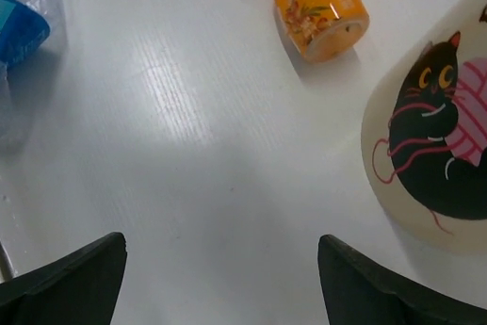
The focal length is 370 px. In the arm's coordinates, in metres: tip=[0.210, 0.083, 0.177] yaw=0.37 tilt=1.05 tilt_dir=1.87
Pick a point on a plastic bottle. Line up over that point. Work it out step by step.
Plastic bottle: at (7, 11)
Where the gripper would land: (206, 251)
Error right in the picture ≈ -0.158 m
Error up in the picture ≈ 0.179 m
Picture right, in the arm's axes = (cos(yaw), sin(yaw)) = (cos(0.37), sin(0.37)) = (0.932, 0.362)
Picture up, in the arm's axes = (-sin(yaw), cos(yaw)) = (-0.362, 0.932)
Move = error right × picture right + error up × picture up = -0.158 × (0.932, 0.362) + 0.179 × (-0.362, 0.932) = (-0.212, 0.110) m
Target = tip + move = (0.210, 0.083) + (-0.212, 0.110) = (-0.002, 0.193) m
Distance to move = √((-0.212)² + 0.110²) = 0.239 m
Lined up already (within 0.02 m)? 0.239 ≥ 0.02, so no
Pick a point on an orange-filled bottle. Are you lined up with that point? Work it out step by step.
Orange-filled bottle: at (323, 13)
Where the gripper would land: (206, 251)
Error right in the picture ≈ 0.090 m
Error up in the picture ≈ 0.191 m
Picture right, in the arm's axes = (cos(yaw), sin(yaw)) = (cos(0.37), sin(0.37)) = (0.932, 0.362)
Picture up, in the arm's axes = (-sin(yaw), cos(yaw)) = (-0.362, 0.932)
Move = error right × picture right + error up × picture up = 0.090 × (0.932, 0.362) + 0.191 × (-0.362, 0.932) = (0.015, 0.211) m
Target = tip + move = (0.210, 0.083) + (0.015, 0.211) = (0.225, 0.294) m
Distance to move = √(0.015² + 0.211²) = 0.212 m
Lined up (within 0.02 m)? 0.212 ≥ 0.02, so no
